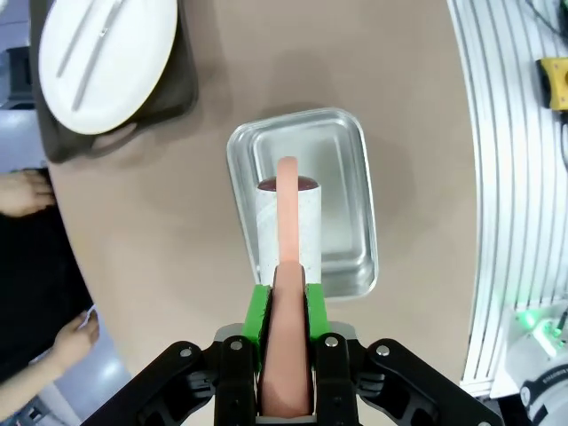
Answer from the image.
sensor-to-point (204, 179) distance - 37.2 cm.
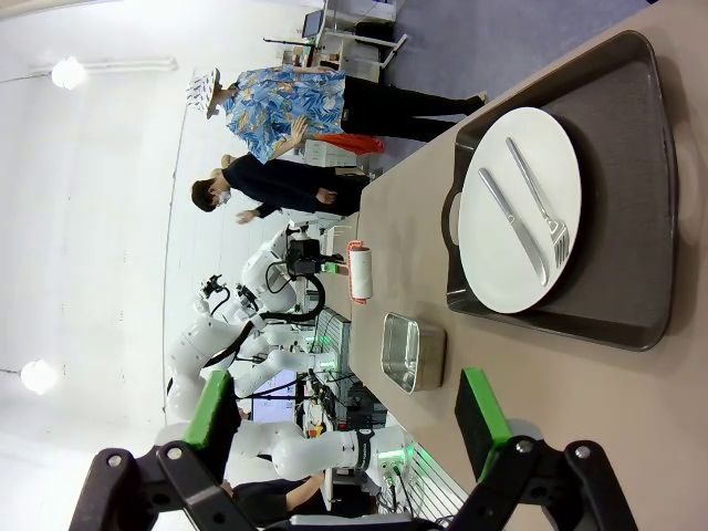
sensor-to-point (134, 224) distance - 370.9 cm.
